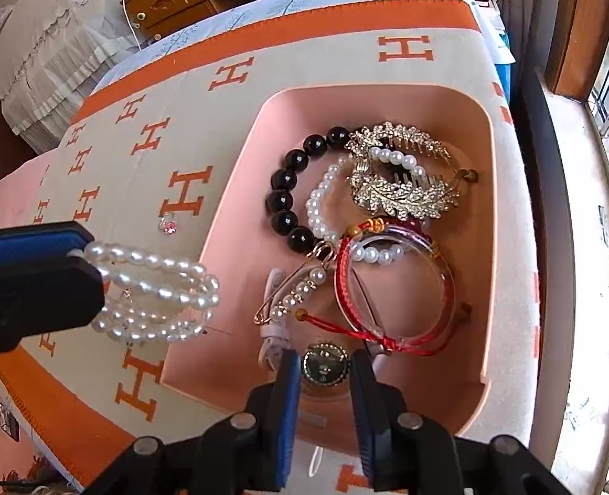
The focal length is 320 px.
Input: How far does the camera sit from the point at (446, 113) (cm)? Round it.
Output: 16
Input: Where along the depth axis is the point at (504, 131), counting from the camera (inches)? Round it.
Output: 7
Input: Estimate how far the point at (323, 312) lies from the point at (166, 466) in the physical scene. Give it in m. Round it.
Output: 0.11
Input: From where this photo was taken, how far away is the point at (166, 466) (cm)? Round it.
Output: 6
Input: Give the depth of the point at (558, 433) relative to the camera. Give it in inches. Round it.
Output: 13
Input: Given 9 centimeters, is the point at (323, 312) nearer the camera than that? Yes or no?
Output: no
